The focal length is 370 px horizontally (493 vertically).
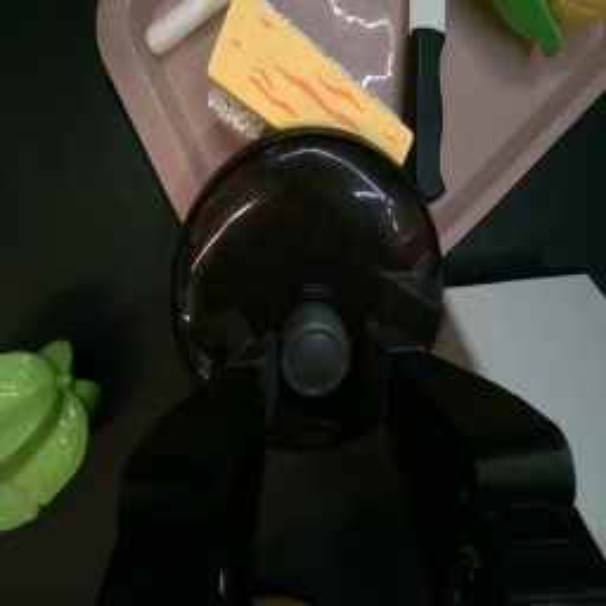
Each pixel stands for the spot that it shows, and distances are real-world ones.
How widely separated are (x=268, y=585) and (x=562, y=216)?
0.21m

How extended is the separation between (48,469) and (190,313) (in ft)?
0.24

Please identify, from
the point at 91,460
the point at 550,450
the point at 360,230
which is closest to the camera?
the point at 550,450

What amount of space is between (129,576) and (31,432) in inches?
3.97

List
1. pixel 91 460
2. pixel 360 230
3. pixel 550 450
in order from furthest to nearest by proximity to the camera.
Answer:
pixel 91 460
pixel 360 230
pixel 550 450

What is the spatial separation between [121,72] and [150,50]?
0.01 meters

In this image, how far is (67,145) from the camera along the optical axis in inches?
6.35

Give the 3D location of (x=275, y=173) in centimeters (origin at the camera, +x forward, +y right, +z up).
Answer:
(13.3, -1.0, 3.5)

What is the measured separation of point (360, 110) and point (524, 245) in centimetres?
10.9

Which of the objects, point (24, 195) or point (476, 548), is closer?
point (476, 548)

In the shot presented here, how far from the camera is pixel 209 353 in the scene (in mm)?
148

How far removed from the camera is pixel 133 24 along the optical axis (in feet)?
0.49

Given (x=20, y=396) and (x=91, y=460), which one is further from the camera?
(x=91, y=460)

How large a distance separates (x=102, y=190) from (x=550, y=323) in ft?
0.66

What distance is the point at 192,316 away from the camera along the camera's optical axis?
144mm

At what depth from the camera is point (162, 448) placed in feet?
0.25

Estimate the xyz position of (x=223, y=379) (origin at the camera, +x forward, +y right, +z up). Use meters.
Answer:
(0.104, -0.022, -0.016)

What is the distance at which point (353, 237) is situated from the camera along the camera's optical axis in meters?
0.14

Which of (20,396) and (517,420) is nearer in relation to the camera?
(517,420)

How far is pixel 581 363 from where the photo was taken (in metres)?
0.15

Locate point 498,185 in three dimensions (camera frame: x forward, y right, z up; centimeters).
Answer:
(17.5, 9.3, 4.2)

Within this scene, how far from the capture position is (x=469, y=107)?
0.578ft

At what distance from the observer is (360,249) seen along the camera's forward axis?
0.14 meters
